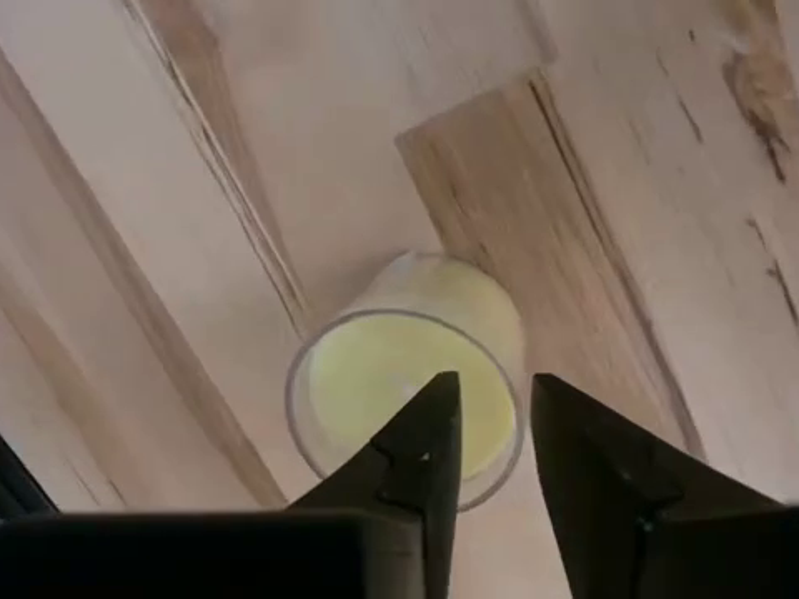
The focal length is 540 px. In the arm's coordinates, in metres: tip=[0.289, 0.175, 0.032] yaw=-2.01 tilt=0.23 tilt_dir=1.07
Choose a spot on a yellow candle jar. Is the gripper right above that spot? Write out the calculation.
Yellow candle jar: pixel (393, 375)
Spot straight below the gripper: (509, 381)
Gap right in the image ≈ -0.026 m
Gap up in the image ≈ -0.001 m
Image right, in the arm's axes = (cos(yaw), sin(yaw)) = (cos(-2.01), sin(-2.01)) = (-0.425, -0.905)
Image up, in the arm's axes = (-sin(yaw), cos(yaw)) = (0.905, -0.425)
Move = gap right × image right + gap up × image up = -0.026 × (-0.425, -0.905) + (-0.001) × (0.905, -0.425) = (0.010, 0.024) m
New position = tip + move = (0.289, 0.175) + (0.010, 0.024) = (0.299, 0.199) m
Distance to move = √(0.010² + 0.024²) = 0.026 m
Lined up (within 0.02 m)? 0.026 ≥ 0.02, so no
